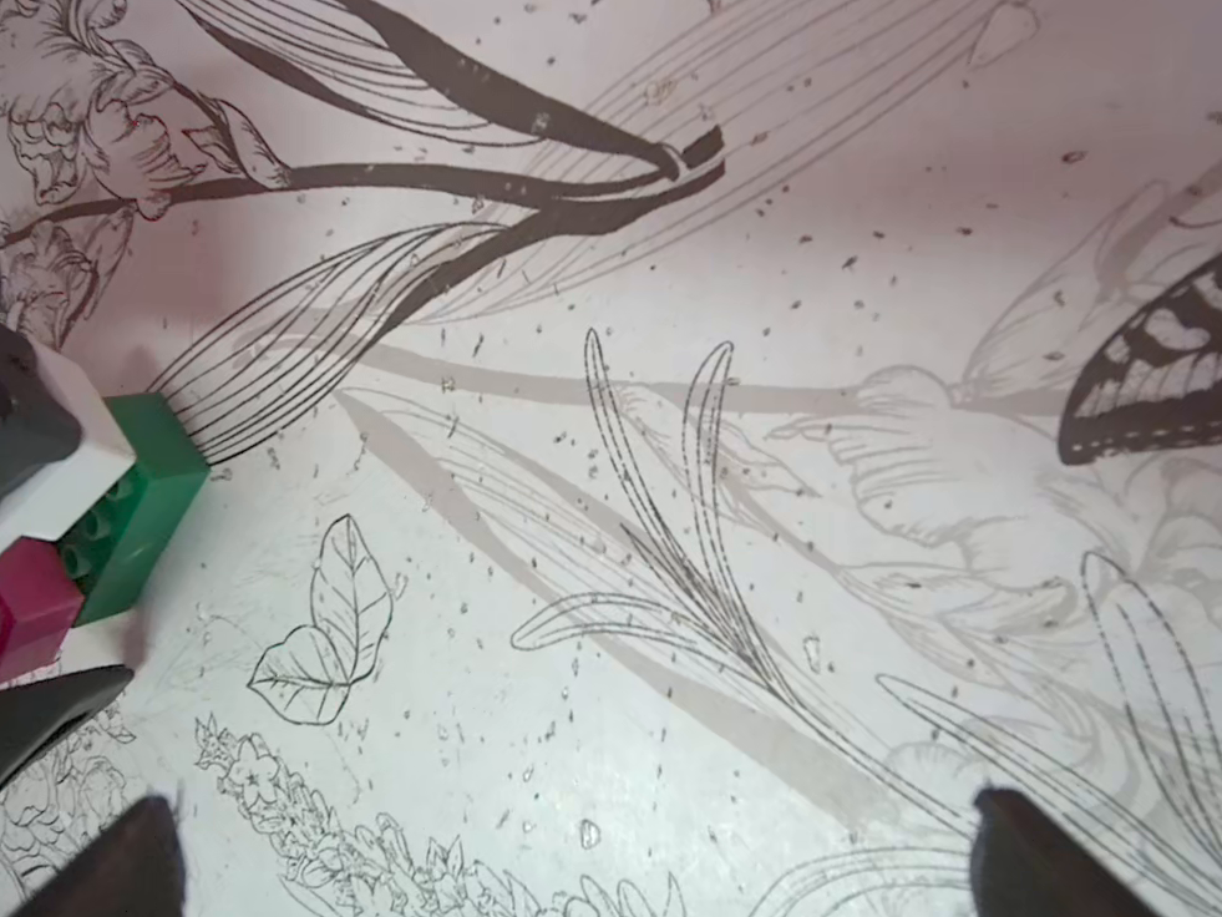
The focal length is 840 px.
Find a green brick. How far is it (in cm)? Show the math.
Position in the image: (116, 541)
Opposite edges: (95, 619), (167, 403)
Apparent size = √((167 − 95)² + (619 − 403)²) = 228 px
Actual size ≈ 6.6 cm
Depth = focal length × actual size / apparent size = 840 × 6.6 / 228 = 24.3 cm
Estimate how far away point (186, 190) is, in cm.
24.8
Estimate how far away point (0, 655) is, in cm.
23.0
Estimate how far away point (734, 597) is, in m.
0.171
